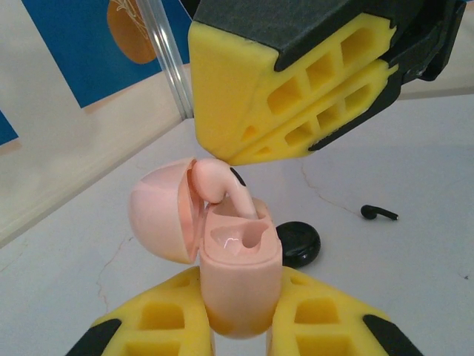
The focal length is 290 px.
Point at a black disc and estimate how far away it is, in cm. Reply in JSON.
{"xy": [303, 243], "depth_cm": 25.6}
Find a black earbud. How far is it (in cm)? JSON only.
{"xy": [369, 212], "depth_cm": 28.2}
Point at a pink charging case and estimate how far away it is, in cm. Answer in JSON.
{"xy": [238, 271], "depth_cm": 6.5}
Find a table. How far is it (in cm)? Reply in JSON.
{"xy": [415, 290], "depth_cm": 21.1}
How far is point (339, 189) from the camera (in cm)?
33.8
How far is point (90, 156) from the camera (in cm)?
58.9
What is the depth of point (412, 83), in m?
0.536
